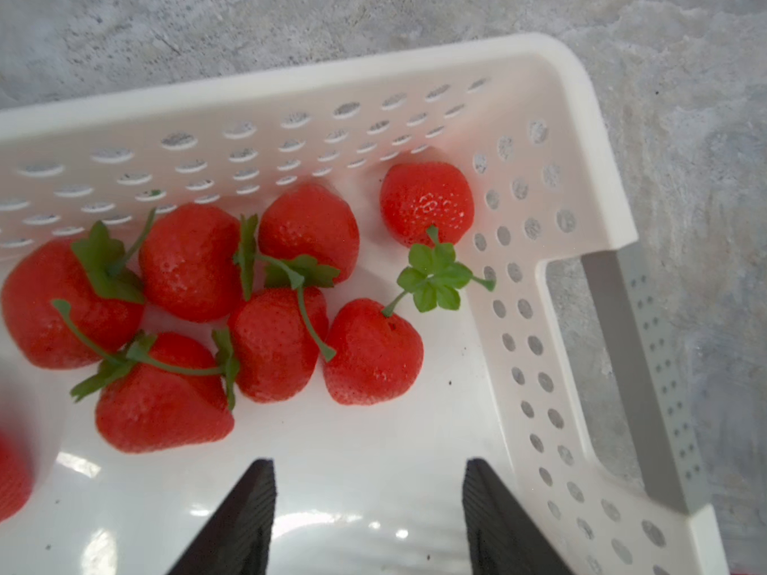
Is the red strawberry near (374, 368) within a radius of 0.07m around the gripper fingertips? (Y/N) Y
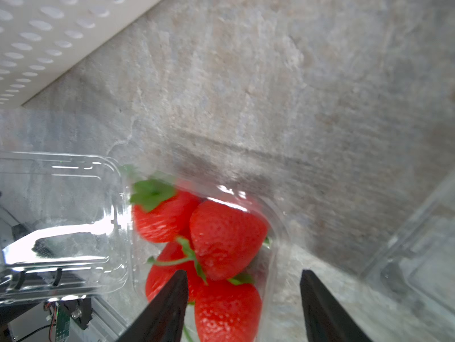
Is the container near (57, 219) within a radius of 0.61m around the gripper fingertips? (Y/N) Y
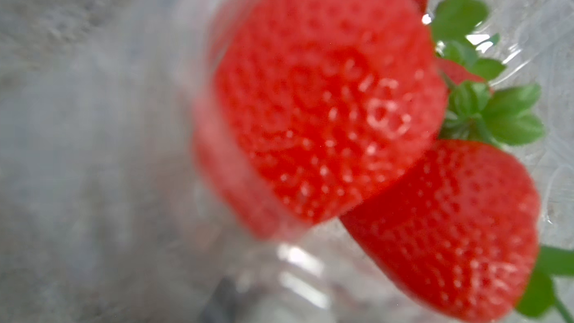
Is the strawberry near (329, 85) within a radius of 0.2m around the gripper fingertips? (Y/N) Y
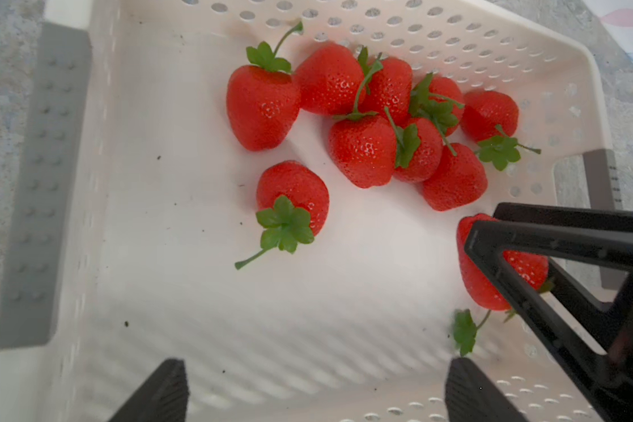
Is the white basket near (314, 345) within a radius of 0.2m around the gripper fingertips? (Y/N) Y
